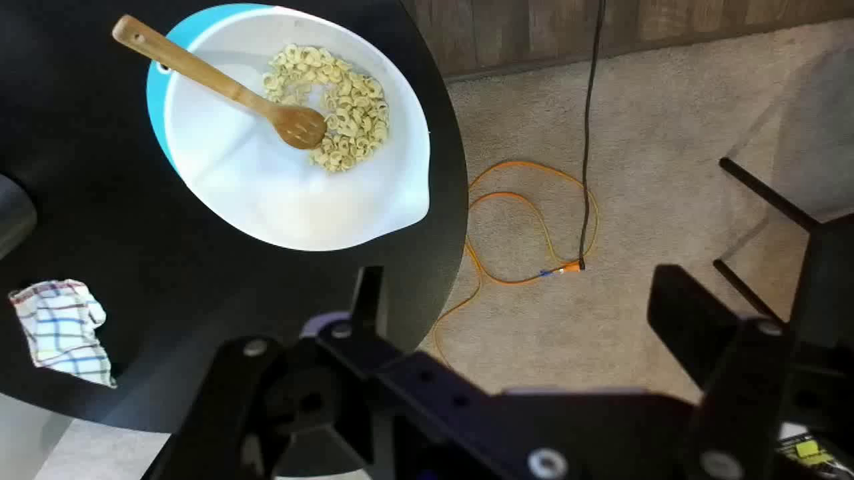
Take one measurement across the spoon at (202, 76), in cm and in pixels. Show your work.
Actual size ≈ 27.8 cm
Edges: (112, 30), (322, 138)
Size in the image = √((322 - 112)² + (138 - 30)²) = 236 px
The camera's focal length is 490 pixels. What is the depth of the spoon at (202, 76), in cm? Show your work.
Depth = focal length · actual size / size in the image = 490 · 27.8 / 236 = 57.7 cm
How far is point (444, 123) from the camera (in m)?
0.679
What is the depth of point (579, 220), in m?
1.671
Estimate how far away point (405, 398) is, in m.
0.087
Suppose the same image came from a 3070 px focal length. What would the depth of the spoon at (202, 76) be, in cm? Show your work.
Depth = focal length · actual size / size in the image = 3070 · 27.8 / 236 = 361.6 cm
